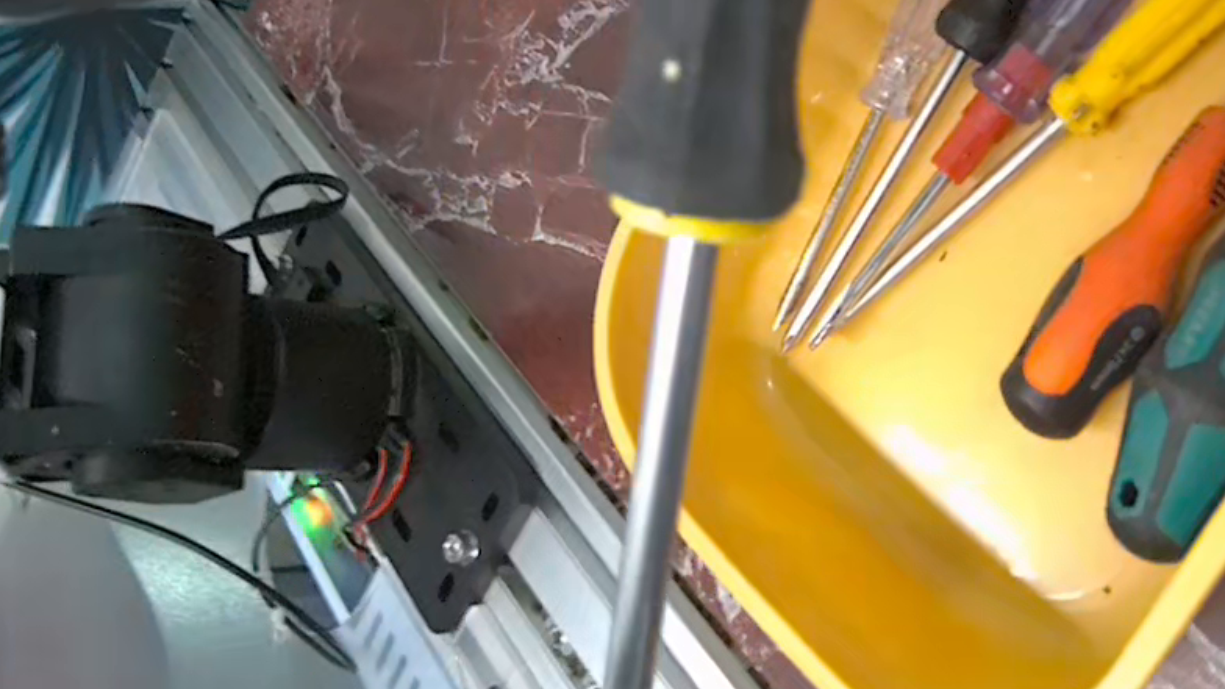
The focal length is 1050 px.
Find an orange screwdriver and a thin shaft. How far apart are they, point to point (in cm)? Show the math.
Orange screwdriver: at (1107, 307), depth ≈ 24.8 cm
Thin shaft: at (846, 183), depth ≈ 32.1 cm
Gap across the image ≈ 5.8 cm
Depth gap = 32.1 - 24.8 = 7.3 cm
Total distance = √(gap across the image² + depth gap²) = √(5.8² + 7.3²) = 9.3 cm
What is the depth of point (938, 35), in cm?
30.3
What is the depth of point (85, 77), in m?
0.619
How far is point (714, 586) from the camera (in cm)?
33.9
